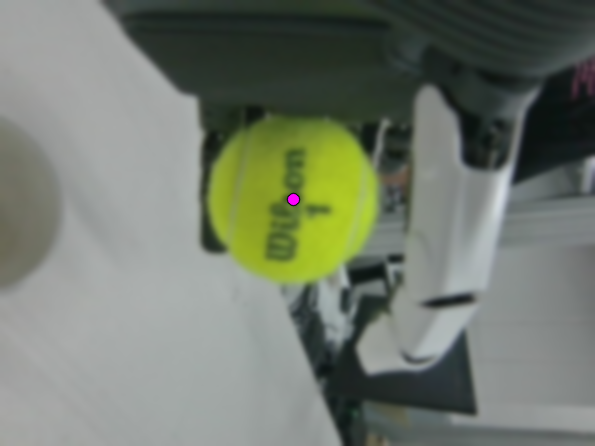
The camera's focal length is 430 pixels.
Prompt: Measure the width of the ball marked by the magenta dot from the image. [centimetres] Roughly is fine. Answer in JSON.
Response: {"value_cm": 5}

